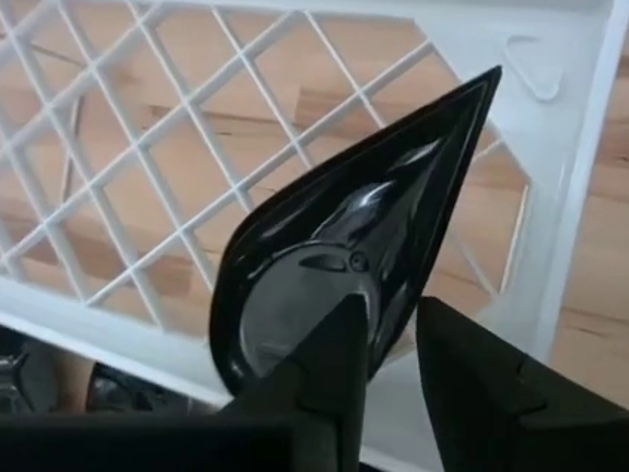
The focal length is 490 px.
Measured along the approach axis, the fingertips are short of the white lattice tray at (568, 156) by 3 cm.
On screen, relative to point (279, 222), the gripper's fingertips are lower.
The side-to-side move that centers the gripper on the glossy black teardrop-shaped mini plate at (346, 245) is 1 cm to the left.
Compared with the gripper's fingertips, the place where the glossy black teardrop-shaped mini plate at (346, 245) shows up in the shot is higher.
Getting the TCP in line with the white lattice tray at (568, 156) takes 5 cm to the right and 3 cm up.
